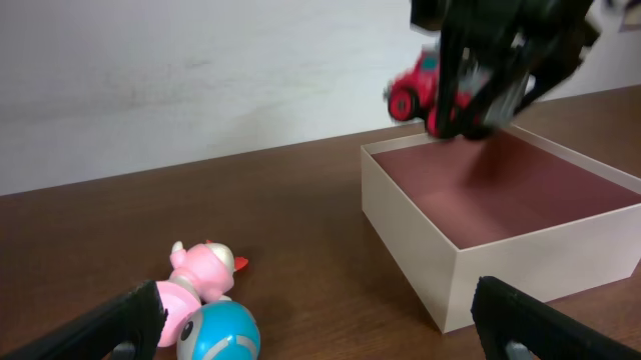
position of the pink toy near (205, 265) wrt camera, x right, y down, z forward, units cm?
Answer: [-10.8, 7.9, 30.4]
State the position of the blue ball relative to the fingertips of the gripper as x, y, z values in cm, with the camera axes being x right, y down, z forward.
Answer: [-6.9, 7.2, 12.5]
